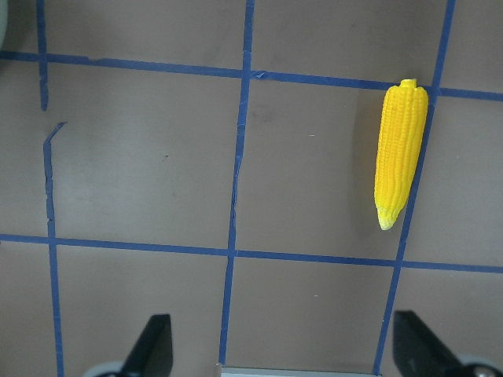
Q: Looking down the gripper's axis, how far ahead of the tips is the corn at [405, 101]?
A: 10.5 inches
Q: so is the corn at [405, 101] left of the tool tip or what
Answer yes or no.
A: no
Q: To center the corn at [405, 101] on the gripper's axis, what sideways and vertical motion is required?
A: 6.2 inches right, then 5.1 inches up
